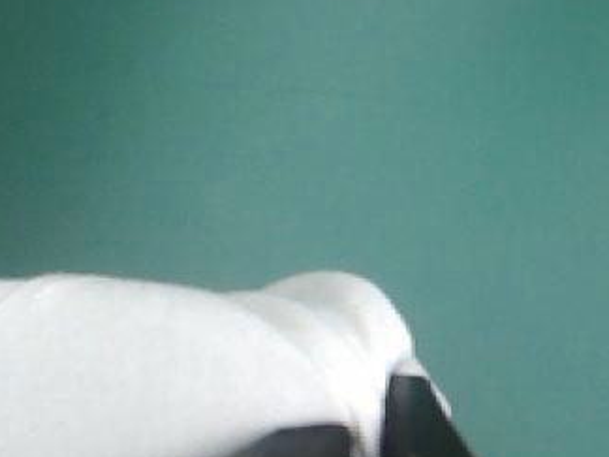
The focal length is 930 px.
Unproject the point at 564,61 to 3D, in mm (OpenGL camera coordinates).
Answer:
(71, 46, -248)

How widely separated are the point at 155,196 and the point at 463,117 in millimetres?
82

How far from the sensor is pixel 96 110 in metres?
0.24

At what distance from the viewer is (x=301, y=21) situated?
9.70 inches

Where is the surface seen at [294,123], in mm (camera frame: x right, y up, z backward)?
(-3, 27, -238)

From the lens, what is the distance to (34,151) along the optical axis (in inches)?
9.13

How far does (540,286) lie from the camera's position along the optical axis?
231 millimetres

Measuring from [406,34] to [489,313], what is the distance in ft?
0.26

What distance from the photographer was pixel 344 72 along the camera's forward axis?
0.798 ft

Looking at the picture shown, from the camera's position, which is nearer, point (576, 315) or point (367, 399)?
point (367, 399)

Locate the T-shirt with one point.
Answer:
[19, 448]

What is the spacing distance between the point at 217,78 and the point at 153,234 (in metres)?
0.04

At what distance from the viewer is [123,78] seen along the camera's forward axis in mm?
239

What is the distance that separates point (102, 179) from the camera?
0.758 feet

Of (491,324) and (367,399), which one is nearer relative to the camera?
(367,399)

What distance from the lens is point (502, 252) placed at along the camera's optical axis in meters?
0.23

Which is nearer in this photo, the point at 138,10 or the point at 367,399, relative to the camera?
the point at 367,399

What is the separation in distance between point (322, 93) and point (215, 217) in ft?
0.14
